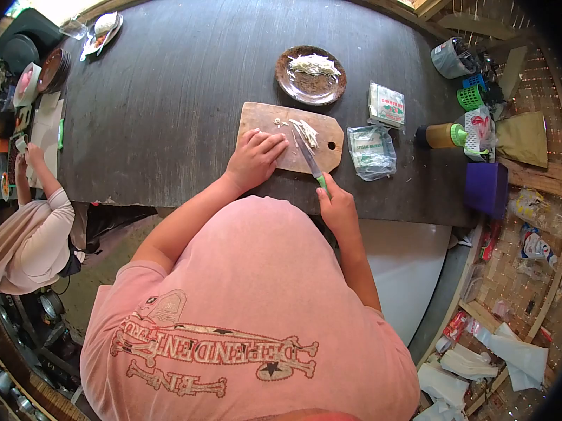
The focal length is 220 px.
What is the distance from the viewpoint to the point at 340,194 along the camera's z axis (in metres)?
0.461

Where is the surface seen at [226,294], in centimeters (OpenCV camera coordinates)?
(-6.2, 9.7, 23.0)

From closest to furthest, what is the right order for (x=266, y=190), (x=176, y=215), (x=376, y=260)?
(x=176, y=215) → (x=266, y=190) → (x=376, y=260)

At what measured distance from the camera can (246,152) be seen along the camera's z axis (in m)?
0.476

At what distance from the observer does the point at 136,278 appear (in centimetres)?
27.7

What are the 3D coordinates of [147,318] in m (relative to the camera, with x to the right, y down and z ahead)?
(-0.147, 0.120, 0.183)

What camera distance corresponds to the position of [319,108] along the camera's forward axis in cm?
53.2

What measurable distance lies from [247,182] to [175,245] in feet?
0.710

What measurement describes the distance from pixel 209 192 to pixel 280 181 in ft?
0.606

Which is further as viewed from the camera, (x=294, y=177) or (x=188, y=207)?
(x=294, y=177)

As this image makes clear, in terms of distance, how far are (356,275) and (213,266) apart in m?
0.311

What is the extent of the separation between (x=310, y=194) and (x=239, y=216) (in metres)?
0.253

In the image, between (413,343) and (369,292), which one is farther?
(413,343)

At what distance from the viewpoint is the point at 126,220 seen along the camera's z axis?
2.930ft

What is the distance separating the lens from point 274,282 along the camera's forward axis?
267 mm

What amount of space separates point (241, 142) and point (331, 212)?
0.858 ft

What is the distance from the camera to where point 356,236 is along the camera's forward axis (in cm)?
44.8

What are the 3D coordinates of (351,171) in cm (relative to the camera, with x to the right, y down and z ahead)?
(19.6, -10.9, 56.7)

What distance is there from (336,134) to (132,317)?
57.7cm

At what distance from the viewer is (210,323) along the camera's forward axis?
19.6cm

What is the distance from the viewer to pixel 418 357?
2.637ft

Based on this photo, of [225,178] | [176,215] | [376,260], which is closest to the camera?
[176,215]

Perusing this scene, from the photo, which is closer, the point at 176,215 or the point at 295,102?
the point at 176,215
